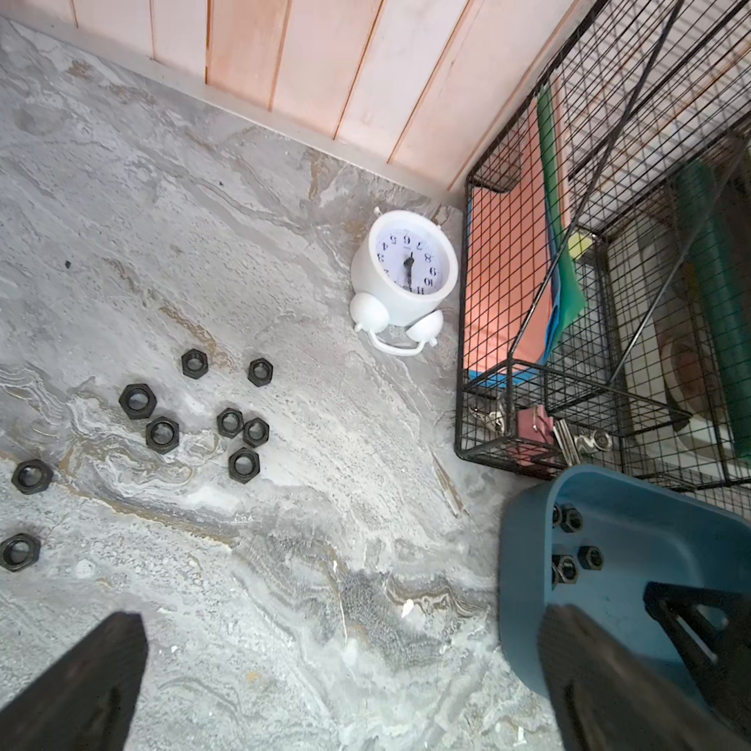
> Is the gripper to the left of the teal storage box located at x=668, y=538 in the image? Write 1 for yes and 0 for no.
1
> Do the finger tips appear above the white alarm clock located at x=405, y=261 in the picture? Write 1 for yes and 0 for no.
0.
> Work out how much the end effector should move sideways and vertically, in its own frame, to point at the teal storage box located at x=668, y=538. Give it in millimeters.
Go 305 millimeters to the right and 209 millimeters down.
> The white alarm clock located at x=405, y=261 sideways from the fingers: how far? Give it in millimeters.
Something like 55 millimeters to the right.
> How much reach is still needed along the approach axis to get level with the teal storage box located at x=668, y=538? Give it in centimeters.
Around 22.6 centimeters forward.
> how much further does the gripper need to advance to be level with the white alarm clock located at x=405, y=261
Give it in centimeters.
30.8 centimeters in the pointing direction.
